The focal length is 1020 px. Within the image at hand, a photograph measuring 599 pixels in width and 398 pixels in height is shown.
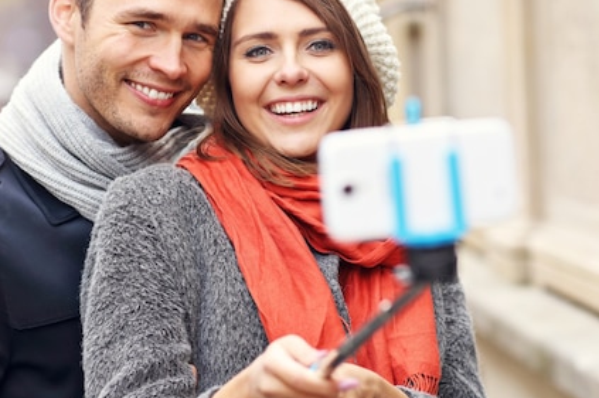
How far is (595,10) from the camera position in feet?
14.6

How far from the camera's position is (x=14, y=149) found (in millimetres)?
2237

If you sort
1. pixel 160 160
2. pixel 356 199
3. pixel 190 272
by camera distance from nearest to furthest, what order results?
pixel 356 199, pixel 190 272, pixel 160 160

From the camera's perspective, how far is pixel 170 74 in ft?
7.23

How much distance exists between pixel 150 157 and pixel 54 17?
40 cm

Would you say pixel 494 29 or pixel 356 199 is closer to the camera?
pixel 356 199

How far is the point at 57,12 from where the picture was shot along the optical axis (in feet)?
7.72

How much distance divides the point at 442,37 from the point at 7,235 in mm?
5237

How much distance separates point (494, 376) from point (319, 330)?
3401mm

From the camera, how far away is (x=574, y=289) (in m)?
4.61

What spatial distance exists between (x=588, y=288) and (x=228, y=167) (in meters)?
2.77

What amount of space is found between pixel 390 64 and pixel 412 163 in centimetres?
115

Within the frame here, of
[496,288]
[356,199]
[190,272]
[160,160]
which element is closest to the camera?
[356,199]

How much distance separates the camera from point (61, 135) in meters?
2.23

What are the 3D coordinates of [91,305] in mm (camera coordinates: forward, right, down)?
(1833, -376, 192)

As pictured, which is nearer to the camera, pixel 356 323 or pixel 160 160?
pixel 356 323

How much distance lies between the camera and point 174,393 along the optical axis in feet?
5.76

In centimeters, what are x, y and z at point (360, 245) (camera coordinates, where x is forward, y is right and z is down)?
(207, 12, 9)

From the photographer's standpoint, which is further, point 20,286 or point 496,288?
point 496,288

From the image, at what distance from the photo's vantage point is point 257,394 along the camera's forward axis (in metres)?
1.50

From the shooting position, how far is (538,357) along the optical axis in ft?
13.7

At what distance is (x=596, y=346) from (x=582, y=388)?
10.5 inches

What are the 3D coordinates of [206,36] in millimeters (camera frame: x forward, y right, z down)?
(2245, -206, -360)
